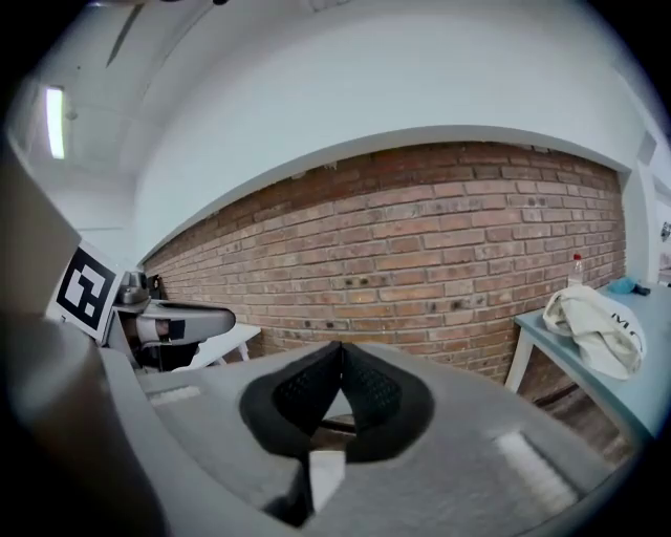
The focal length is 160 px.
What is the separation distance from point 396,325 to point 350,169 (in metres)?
0.63

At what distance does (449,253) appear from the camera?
495mm

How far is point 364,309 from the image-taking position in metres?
0.61

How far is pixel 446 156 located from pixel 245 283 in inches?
42.45

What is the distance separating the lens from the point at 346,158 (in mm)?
554

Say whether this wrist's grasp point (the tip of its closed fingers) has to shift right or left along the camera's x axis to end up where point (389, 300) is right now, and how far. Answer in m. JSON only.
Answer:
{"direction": "right", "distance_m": 0.197}

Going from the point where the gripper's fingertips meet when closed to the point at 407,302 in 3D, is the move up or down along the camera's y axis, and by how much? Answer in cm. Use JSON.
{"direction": "down", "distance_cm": 8.7}

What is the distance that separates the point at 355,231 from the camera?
583 millimetres

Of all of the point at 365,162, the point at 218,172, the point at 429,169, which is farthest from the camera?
the point at 218,172

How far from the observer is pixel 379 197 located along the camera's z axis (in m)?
0.54

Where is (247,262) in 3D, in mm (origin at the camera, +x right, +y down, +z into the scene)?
(-476, -13, 764)

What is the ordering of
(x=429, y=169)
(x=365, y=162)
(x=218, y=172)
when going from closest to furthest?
(x=429, y=169)
(x=365, y=162)
(x=218, y=172)

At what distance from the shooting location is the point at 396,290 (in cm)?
56.5

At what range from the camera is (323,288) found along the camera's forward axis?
65.1 cm

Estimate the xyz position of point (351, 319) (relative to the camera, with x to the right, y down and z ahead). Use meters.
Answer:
(0.052, 0.223, 0.630)

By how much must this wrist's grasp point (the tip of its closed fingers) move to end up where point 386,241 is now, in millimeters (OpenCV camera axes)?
(177, -137, 449)

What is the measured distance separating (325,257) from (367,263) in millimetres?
169

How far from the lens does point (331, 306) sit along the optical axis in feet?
2.13

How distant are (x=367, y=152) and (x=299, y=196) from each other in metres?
0.32

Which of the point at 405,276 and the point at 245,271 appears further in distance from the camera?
the point at 245,271

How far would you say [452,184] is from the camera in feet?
1.50

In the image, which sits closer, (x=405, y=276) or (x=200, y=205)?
(x=405, y=276)

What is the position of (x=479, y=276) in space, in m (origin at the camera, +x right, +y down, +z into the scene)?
(0.513, 0.041, 0.468)

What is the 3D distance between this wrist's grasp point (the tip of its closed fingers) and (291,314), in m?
0.67

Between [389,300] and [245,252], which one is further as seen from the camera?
[245,252]

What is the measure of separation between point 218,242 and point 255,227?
34.0cm

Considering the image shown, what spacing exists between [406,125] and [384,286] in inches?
21.30
